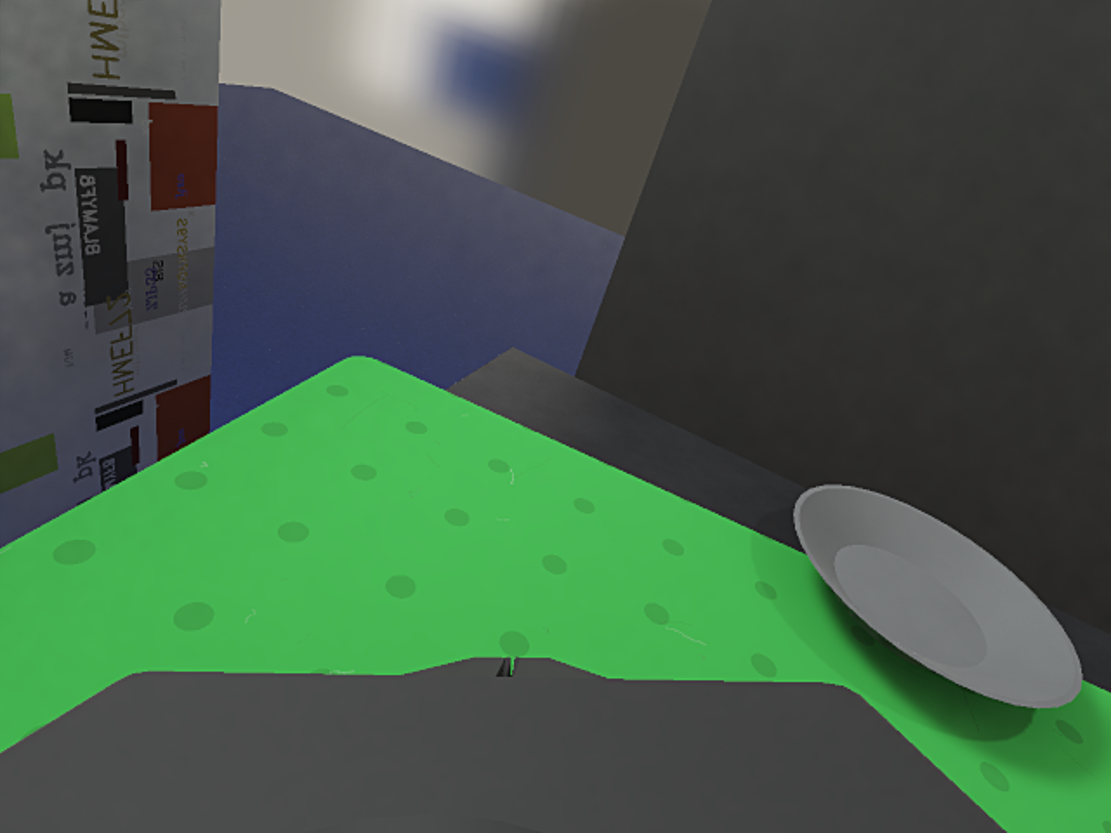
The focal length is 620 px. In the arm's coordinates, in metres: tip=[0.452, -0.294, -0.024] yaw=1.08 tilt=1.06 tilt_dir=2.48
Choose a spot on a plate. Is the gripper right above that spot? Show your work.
Plate: at (936, 597)
Going straight down, the gripper lands at: (471, 770)
Offset right in the image ~ 0.235 m
Offset up in the image ~ 0.129 m
Image right, in the arm's axes = (cos(yaw), sin(yaw)) = (cos(1.08), sin(1.08)) = (0.471, 0.882)
Image up, in the arm's axes = (-sin(yaw), cos(yaw)) = (-0.882, 0.471)
Move = offset right * image right + offset up * image up = 0.235 * (0.471, 0.882) + 0.129 * (-0.882, 0.471) = (-0.003, 0.268) m
Target = tip + move = (0.452, -0.294) + (-0.003, 0.268) = (0.449, -0.026) m
Length of the move = sqrt((-0.003)**2 + 0.268**2) = 0.268 m
Lined up (within 0.02 m)? 0.268 >= 0.02, so no
